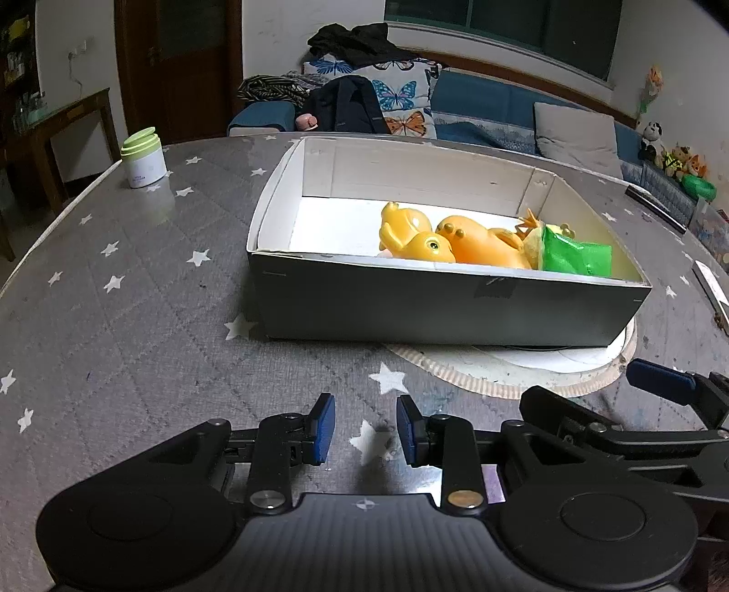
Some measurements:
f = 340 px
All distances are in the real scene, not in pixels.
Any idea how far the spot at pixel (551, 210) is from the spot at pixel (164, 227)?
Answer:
About 16.9 in
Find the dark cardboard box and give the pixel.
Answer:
(438, 310)
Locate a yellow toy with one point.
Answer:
(408, 234)
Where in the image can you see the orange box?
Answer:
No orange box visible
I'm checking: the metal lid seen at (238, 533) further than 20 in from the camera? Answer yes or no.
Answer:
Can't see any metal lid
